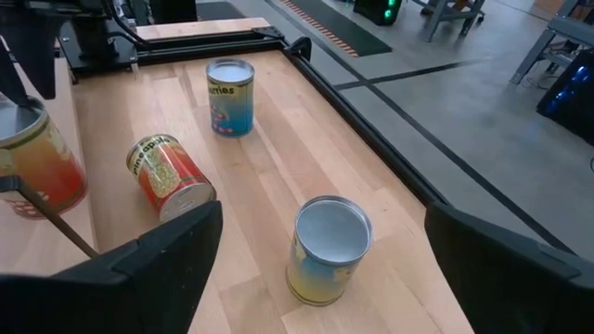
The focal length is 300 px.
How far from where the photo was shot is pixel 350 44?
2859 mm

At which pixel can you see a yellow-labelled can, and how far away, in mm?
(330, 246), 253 mm

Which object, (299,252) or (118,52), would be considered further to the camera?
(118,52)

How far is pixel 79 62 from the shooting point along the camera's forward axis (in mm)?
527

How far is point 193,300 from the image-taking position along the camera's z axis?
0.088 metres

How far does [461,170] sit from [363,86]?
96.7 cm

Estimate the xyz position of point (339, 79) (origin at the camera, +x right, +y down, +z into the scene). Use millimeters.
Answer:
(328, -677, 2363)

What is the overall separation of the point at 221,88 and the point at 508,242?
389 mm

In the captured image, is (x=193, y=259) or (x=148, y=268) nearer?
(x=148, y=268)

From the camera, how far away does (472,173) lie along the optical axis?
5.784ft

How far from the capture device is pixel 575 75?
2167mm

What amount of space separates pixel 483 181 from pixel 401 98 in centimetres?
86.2

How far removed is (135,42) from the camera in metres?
0.590

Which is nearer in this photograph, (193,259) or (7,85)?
(193,259)

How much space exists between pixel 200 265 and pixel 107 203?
13.28 inches

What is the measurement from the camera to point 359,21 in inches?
132.17

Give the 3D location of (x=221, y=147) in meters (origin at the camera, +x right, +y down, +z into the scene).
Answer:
(-0.114, -0.026, 0.450)

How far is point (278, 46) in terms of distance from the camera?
0.686 meters
